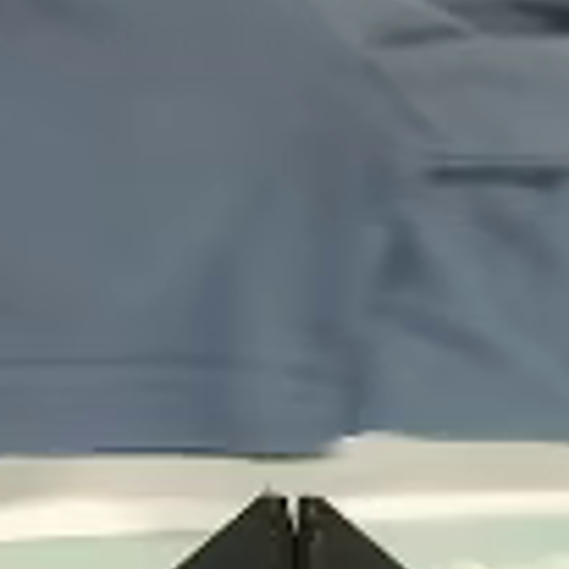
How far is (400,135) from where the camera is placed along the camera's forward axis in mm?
381

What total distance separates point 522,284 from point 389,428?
64 mm

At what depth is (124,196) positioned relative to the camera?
0.34 m

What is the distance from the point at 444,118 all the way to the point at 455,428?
0.296 feet

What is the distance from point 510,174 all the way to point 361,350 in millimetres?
76

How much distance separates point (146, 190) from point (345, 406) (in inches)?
3.13

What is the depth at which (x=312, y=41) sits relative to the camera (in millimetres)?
371

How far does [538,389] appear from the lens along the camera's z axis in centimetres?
39.3

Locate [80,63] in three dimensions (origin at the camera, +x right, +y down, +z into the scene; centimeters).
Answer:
(-5.1, -5.6, 33.9)

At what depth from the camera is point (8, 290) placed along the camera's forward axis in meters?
0.32

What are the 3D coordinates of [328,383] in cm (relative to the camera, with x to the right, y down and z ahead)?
(1.2, 2.7, 36.0)

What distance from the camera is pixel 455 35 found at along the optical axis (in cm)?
39.5

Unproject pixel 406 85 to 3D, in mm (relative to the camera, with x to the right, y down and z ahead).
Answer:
(35, -57, 384)

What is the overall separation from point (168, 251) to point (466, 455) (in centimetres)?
10.6

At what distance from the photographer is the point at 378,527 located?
0.36 meters

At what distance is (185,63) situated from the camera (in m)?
0.35

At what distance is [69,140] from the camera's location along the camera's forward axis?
13.16 inches
